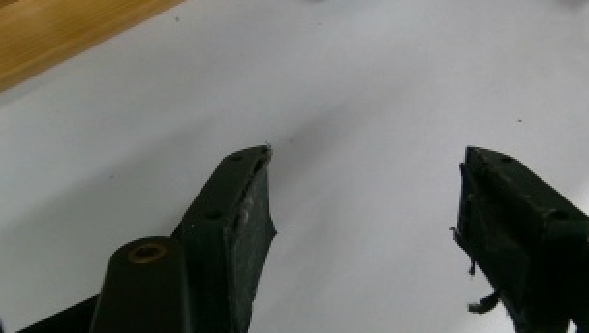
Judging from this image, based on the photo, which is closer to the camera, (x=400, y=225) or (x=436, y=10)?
(x=400, y=225)

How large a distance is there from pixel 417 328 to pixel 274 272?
65mm

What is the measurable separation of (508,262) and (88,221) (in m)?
0.131

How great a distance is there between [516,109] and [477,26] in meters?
0.046

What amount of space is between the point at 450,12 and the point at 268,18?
9.1cm

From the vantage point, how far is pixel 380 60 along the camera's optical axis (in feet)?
0.609

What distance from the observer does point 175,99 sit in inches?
6.36

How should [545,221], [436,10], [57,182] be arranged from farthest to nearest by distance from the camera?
[436,10] > [57,182] > [545,221]

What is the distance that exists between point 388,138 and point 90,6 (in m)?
0.123

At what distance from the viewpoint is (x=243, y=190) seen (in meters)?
0.086

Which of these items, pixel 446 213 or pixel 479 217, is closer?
pixel 479 217

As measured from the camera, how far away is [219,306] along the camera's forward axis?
0.077m

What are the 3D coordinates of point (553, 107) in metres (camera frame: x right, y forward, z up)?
(0.135, 0.207, 0.031)

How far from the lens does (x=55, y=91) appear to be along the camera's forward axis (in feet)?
0.500

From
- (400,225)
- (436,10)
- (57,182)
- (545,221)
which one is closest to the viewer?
(545,221)

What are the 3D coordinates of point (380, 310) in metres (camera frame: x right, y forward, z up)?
(0.035, 0.168, -0.058)

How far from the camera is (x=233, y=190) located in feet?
0.277

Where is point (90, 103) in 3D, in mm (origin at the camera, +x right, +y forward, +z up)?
(-72, 154, 22)

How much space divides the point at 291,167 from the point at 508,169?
0.304ft

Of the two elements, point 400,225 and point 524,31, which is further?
point 524,31

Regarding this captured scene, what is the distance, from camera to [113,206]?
0.497 feet

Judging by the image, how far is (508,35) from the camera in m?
0.206

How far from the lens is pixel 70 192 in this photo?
0.149 metres
